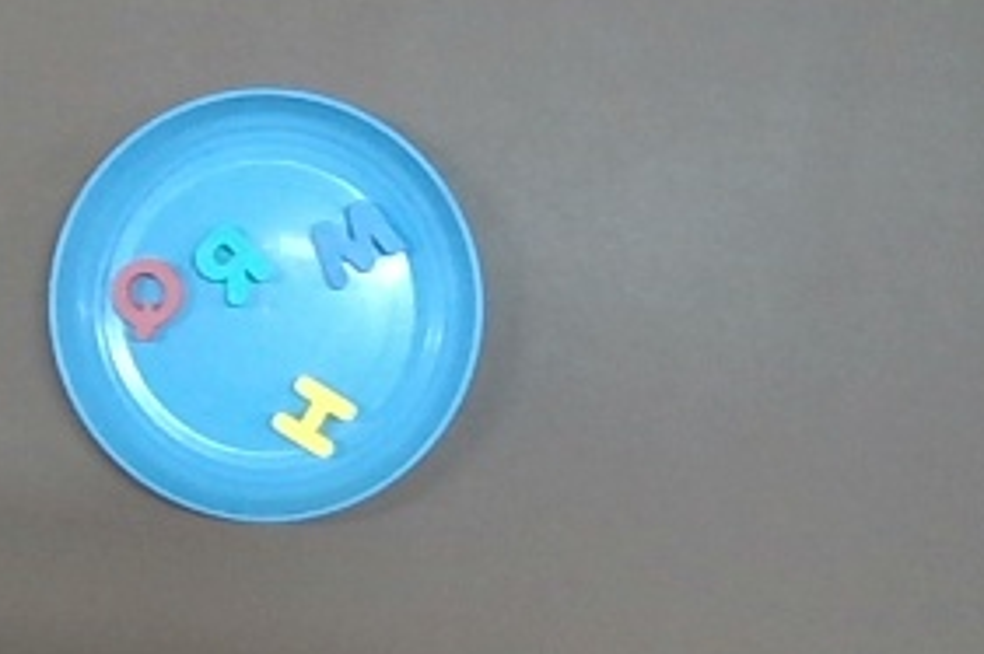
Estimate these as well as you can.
Q: is the blue plate thinner than 100 mm across
True or false?
A: false
Q: How far is the blue plate from me, looking through this camera (mm)? Digits only.
A: 632
